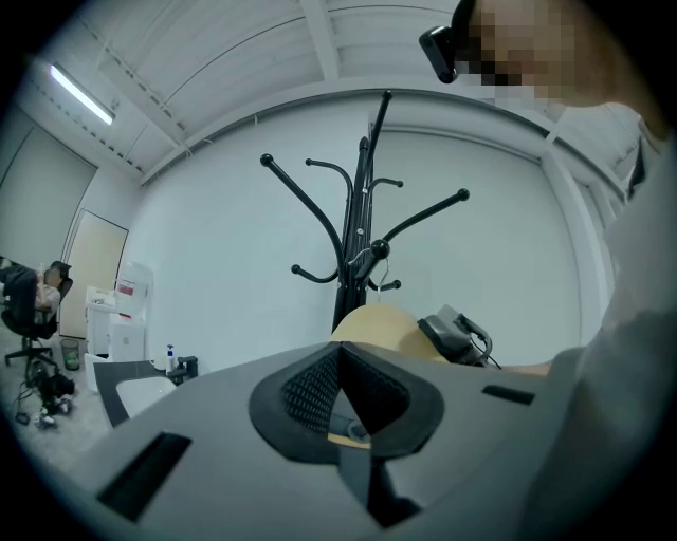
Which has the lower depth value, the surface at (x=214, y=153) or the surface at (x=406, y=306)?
The surface at (x=406, y=306) is closest.
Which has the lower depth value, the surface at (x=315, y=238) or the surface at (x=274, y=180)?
The surface at (x=315, y=238) is closest.
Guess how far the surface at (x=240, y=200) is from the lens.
Its depth is about 77.2 cm.
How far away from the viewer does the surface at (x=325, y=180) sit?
Around 68.5 cm.
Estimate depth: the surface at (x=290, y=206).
The surface at (x=290, y=206) sits about 67.9 cm away.
